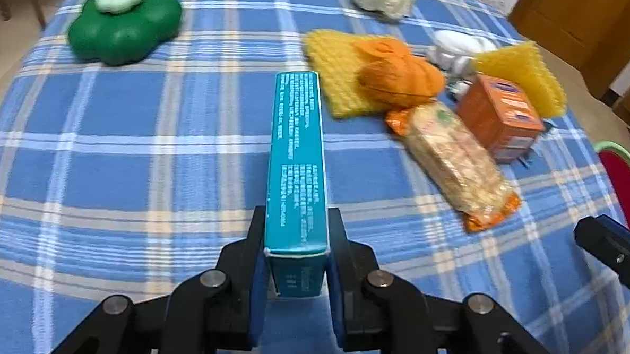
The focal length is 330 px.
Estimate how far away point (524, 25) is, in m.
1.65
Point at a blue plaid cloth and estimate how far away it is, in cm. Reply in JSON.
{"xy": [112, 180], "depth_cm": 15.9}
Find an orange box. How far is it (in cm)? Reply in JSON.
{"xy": [495, 109], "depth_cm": 18.7}
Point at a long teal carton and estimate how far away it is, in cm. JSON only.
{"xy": [294, 228], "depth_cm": 9.6}
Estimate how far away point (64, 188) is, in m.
0.15
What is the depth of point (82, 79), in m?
0.20
